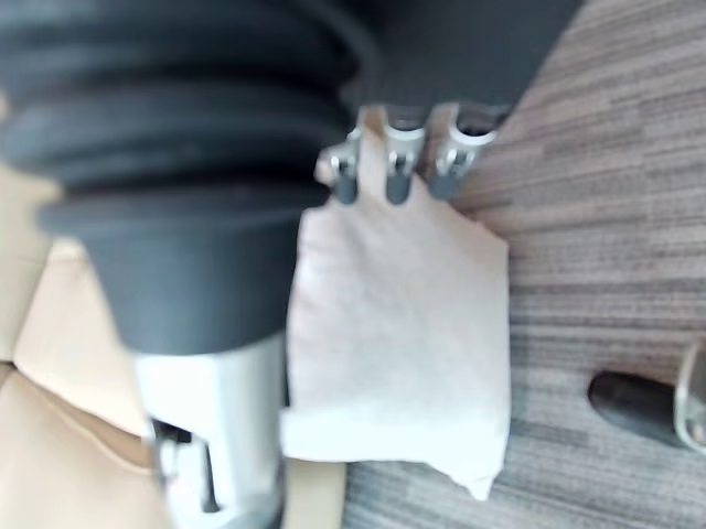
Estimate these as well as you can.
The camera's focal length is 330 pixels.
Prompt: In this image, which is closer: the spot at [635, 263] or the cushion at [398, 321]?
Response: cushion at [398, 321]

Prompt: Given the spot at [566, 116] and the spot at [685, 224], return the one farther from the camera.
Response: spot at [566, 116]

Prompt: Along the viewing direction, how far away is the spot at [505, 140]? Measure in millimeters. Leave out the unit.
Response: 614

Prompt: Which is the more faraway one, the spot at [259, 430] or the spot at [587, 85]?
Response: spot at [587, 85]

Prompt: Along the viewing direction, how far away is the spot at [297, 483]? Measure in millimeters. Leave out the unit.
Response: 411

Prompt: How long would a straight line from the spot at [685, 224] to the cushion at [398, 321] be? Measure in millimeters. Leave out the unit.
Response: 422

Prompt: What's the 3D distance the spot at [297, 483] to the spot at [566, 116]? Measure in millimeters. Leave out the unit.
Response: 708

